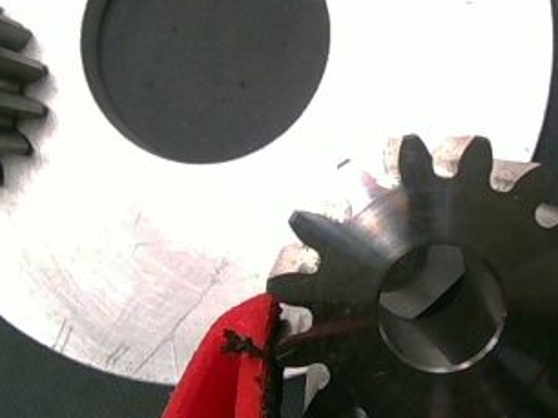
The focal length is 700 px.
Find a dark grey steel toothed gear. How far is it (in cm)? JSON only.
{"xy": [456, 214], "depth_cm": 8.3}
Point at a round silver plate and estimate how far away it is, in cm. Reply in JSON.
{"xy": [112, 250], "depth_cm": 14.2}
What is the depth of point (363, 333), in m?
0.084
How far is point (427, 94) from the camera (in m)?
0.140
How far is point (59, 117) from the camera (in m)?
0.144
